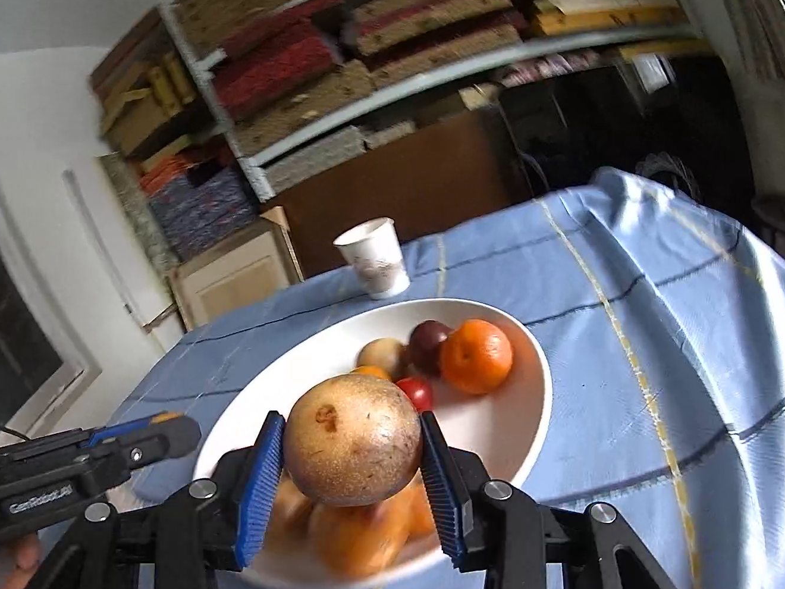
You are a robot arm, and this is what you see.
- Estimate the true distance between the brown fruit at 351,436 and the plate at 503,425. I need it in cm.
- About 13.6 cm
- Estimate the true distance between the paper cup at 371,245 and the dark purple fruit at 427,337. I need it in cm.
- About 19.0 cm
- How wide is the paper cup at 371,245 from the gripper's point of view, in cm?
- About 6.3 cm
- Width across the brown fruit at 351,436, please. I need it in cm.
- About 4.2 cm
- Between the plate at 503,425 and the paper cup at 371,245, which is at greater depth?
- The paper cup
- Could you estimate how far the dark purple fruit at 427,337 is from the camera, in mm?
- About 259 mm
